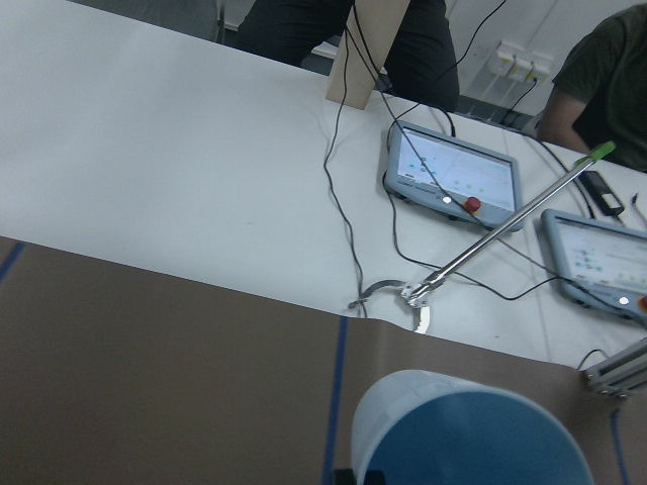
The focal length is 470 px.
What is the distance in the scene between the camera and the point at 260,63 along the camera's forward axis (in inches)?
42.09

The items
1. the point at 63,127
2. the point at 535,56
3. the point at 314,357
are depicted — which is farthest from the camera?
the point at 535,56

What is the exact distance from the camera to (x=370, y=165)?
3.166 feet

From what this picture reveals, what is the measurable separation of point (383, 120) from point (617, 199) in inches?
23.07

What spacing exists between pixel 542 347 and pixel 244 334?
540mm

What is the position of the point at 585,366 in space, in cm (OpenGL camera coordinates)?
(45.3, -21.0, -81.1)

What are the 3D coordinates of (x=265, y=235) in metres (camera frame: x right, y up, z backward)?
(-0.098, 0.015, -0.784)

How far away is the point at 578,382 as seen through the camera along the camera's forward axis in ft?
2.13

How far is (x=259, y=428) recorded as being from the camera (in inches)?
19.71

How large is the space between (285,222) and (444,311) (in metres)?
0.31

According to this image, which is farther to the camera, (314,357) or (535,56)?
(535,56)

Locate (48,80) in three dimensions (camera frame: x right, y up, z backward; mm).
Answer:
(-504, 301, -855)

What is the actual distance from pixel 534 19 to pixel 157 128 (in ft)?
6.60

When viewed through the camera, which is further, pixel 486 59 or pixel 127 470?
pixel 486 59

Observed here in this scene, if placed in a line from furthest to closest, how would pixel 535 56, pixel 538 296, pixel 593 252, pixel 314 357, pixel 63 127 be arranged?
pixel 535 56, pixel 593 252, pixel 538 296, pixel 63 127, pixel 314 357

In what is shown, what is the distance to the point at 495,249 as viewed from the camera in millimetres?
921

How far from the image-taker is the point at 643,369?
58.5 cm

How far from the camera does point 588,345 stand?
844 millimetres

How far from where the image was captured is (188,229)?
74.9cm

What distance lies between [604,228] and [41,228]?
1.06 metres

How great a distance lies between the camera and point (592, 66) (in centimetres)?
126.9

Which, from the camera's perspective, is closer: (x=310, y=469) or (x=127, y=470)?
(x=127, y=470)

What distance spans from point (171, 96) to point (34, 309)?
55.0cm
